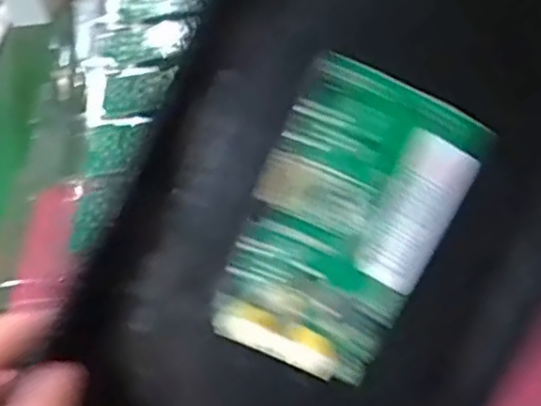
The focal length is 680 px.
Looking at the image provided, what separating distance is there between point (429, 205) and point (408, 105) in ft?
0.11

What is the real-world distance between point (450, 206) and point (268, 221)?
5.9 cm

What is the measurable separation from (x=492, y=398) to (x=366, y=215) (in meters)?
0.18

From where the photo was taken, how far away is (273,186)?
0.708 ft

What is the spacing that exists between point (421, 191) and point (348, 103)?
1.42 inches

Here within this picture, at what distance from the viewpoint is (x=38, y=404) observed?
196 mm

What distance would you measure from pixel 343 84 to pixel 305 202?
1.53 inches

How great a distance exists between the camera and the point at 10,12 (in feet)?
2.09

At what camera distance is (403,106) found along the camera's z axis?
21.0 centimetres

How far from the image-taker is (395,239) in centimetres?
21.8

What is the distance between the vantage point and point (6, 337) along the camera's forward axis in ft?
0.65

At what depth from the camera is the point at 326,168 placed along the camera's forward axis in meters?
0.21

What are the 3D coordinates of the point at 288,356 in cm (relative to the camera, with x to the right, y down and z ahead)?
(0.6, 5.0, 22.1)

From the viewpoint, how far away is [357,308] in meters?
0.22

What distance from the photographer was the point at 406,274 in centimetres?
22.1

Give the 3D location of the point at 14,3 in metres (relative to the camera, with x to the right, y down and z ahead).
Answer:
(-0.232, -0.181, 0.631)

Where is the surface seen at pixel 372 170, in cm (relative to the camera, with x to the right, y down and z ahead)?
(3.2, -1.0, 21.4)
